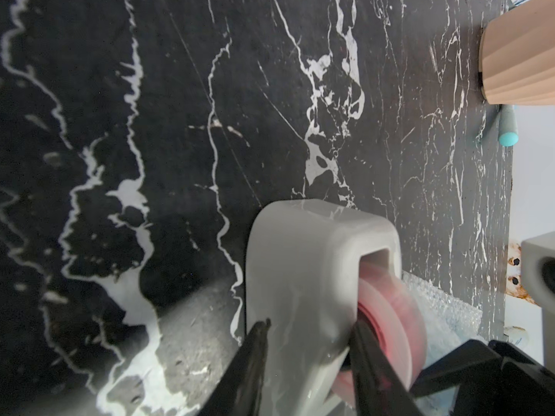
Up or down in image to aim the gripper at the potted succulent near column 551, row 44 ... up
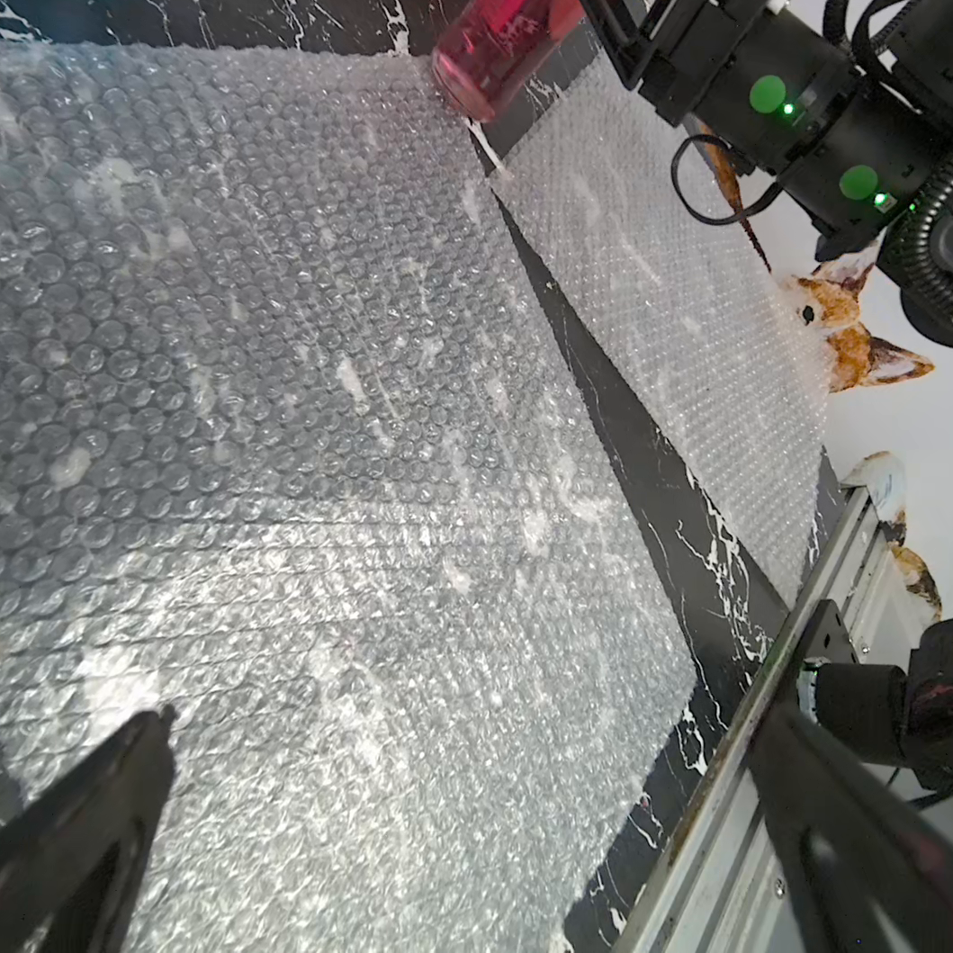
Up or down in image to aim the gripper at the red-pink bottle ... up
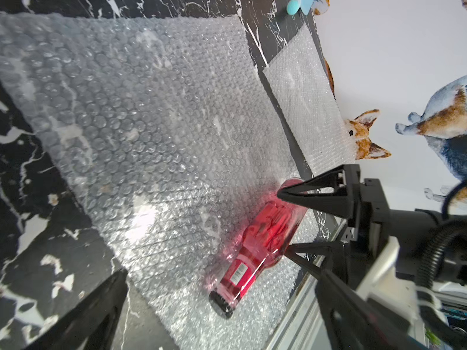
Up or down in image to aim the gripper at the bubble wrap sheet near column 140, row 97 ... up
